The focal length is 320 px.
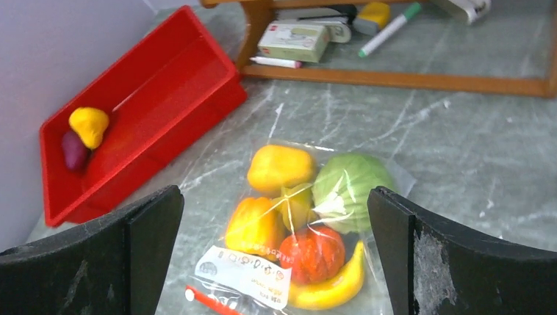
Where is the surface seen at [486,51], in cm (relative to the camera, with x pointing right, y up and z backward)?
(29.7, 15.2, -44.1)

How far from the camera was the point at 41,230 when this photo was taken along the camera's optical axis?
2.280 ft

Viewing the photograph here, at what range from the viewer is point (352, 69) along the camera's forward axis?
516 mm

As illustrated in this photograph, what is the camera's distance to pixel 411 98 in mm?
461

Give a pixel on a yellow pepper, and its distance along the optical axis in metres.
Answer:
(279, 167), 0.423 metres

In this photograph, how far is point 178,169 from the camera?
0.596m

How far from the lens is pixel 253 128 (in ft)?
1.843

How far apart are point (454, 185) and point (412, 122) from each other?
106mm

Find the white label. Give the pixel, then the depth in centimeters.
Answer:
(241, 273), 39.8 centimeters

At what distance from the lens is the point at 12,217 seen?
0.698m

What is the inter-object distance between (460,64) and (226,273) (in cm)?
43.3

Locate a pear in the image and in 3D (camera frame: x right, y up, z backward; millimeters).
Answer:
(296, 203), at (22, -57, -393)

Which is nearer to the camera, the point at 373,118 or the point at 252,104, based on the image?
the point at 373,118

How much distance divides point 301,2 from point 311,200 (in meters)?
0.413

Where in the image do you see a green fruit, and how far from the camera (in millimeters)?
(351, 189), 348 millimeters

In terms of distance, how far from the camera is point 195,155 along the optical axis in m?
0.594

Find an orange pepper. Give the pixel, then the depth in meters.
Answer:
[254,225], 0.405 meters

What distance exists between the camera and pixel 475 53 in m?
0.446

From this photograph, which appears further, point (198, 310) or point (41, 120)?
point (41, 120)

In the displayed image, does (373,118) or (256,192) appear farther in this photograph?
(256,192)

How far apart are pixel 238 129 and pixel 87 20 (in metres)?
0.512

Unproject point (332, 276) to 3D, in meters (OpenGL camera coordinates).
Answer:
(0.062, -0.135, -0.362)

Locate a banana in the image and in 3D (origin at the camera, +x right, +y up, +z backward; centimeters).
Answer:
(333,288), at (6.2, -14.8, -36.1)
